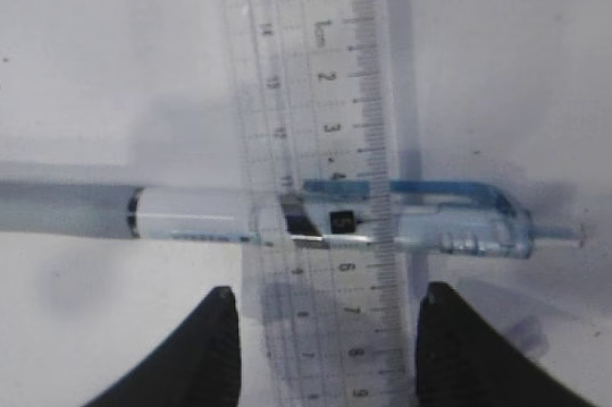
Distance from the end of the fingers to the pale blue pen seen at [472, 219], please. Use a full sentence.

The distance from the fingertips to the pale blue pen seen at [472, 219] is 36 mm.

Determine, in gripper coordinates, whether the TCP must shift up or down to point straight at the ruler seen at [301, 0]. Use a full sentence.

In gripper coordinates, the vertical direction toward the ruler seen at [301, 0] is up.

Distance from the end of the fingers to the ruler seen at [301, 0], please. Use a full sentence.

The distance from the fingertips to the ruler seen at [301, 0] is 64 mm.

